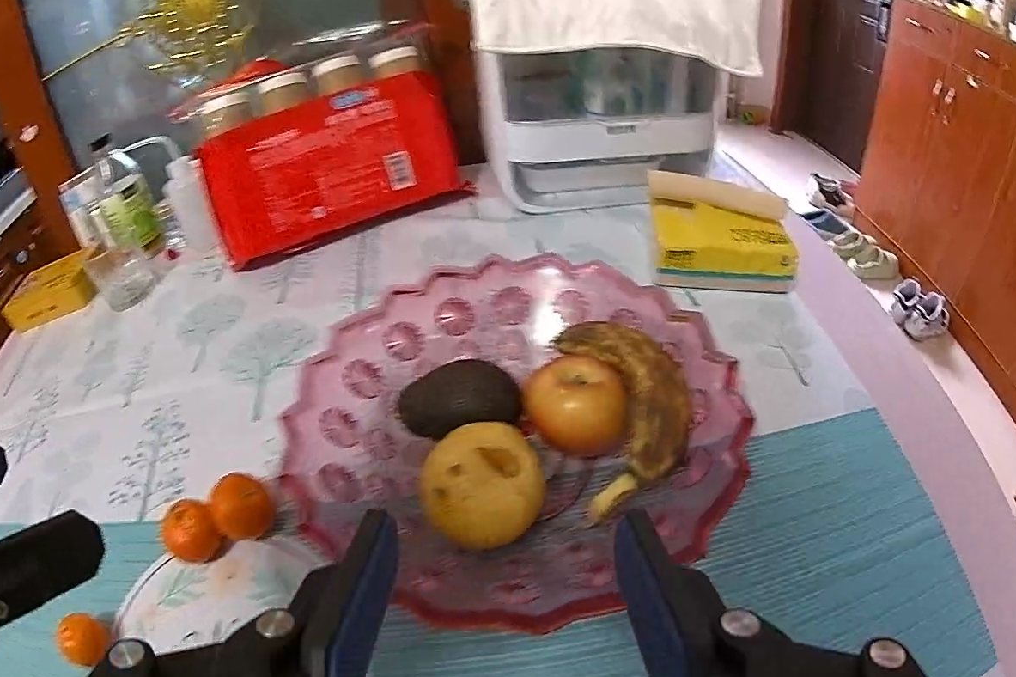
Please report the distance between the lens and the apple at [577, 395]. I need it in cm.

The distance from the camera to the apple at [577, 395] comes out to 30.6cm.

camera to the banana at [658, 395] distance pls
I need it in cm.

The depth of the banana at [658, 395] is 29.6cm.

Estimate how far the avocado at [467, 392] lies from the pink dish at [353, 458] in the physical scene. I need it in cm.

The vector from the pink dish at [353, 458] to the avocado at [467, 392] has a length of 8.3cm.

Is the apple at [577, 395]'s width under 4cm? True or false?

False

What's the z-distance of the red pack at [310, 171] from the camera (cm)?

Looking through the camera, the red pack at [310, 171] is about 50.8cm away.

